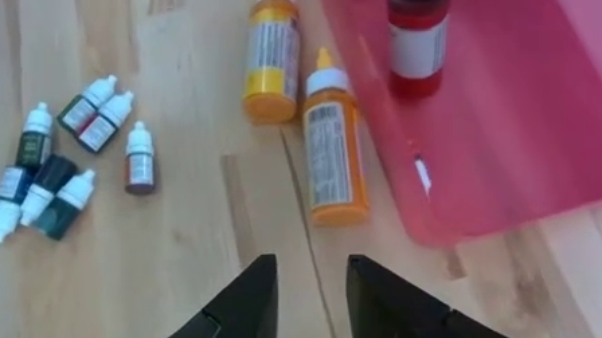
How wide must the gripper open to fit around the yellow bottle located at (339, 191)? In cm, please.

3.0 cm.

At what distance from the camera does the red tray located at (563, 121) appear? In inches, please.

11.4 in.

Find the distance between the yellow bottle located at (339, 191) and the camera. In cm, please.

24.4 cm.

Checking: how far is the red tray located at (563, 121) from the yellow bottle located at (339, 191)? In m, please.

0.170 m.

